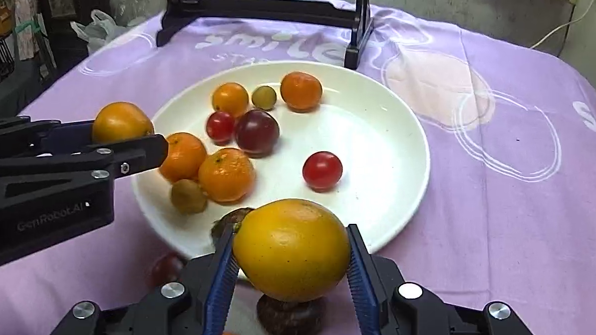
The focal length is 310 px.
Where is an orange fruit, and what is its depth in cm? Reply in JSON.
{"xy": [291, 256], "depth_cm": 9.3}
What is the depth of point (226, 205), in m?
0.240
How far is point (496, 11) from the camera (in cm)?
78.5
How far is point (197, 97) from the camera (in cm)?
31.9
